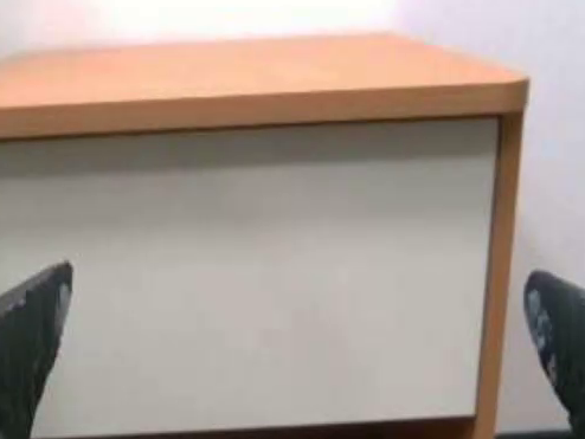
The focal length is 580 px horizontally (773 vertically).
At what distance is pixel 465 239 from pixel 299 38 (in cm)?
30.2

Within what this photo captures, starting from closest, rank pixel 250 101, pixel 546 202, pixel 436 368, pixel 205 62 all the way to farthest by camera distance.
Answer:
1. pixel 250 101
2. pixel 436 368
3. pixel 205 62
4. pixel 546 202

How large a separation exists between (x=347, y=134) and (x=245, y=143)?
0.183 feet

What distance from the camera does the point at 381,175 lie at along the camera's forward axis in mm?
329

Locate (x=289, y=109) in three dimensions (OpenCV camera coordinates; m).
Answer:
(-0.002, -0.042, 0.301)

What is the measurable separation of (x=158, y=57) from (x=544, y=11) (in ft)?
1.36

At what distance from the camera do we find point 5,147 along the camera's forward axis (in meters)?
0.31

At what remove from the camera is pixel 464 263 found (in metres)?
0.35

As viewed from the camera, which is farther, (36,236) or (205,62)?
(205,62)

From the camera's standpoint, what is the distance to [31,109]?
0.954ft

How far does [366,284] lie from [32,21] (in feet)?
1.48

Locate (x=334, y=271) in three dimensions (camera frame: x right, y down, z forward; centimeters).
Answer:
(2.4, 2.4, 34.0)

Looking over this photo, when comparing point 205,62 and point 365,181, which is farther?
point 205,62

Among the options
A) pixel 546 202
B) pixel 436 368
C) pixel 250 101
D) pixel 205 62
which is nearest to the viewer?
pixel 250 101

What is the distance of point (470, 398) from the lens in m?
0.37

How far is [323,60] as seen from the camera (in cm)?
41.6

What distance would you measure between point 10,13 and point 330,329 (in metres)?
0.46

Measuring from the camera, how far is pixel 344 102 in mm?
302

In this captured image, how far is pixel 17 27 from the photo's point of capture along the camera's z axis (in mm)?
604

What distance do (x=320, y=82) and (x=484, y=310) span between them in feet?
0.48

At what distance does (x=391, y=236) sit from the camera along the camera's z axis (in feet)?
1.11

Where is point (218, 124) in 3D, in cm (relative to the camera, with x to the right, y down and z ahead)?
(-3.9, -3.7, 30.6)

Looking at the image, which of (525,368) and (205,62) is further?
(525,368)
